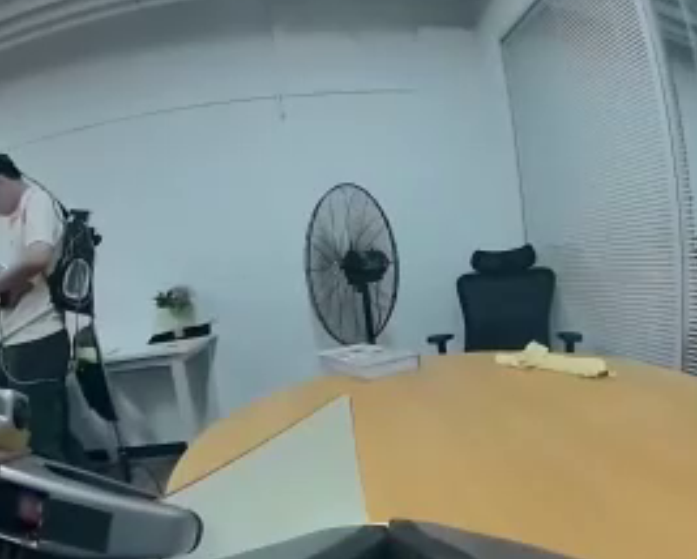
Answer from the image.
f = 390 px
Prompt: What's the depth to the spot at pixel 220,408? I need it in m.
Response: Approximately 2.26 m

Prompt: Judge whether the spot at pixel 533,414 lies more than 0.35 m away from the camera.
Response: Yes

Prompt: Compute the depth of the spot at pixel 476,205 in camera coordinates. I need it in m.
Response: Approximately 2.29 m

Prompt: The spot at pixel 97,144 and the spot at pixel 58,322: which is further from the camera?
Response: The spot at pixel 97,144

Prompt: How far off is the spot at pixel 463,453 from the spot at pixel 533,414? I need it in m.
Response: Approximately 0.18 m

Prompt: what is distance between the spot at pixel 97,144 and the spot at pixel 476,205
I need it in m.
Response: Approximately 2.33 m

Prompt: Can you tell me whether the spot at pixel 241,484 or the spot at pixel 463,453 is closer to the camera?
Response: The spot at pixel 241,484

